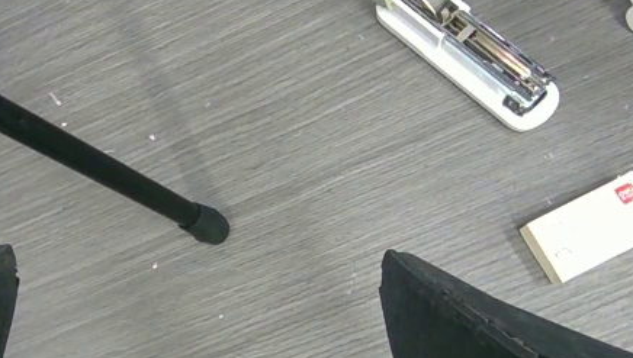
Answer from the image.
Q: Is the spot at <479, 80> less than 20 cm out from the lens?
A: No
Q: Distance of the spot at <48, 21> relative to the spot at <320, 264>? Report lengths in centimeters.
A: approx 22.2 cm
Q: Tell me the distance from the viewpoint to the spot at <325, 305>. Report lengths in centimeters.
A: Roughly 32.7 cm.
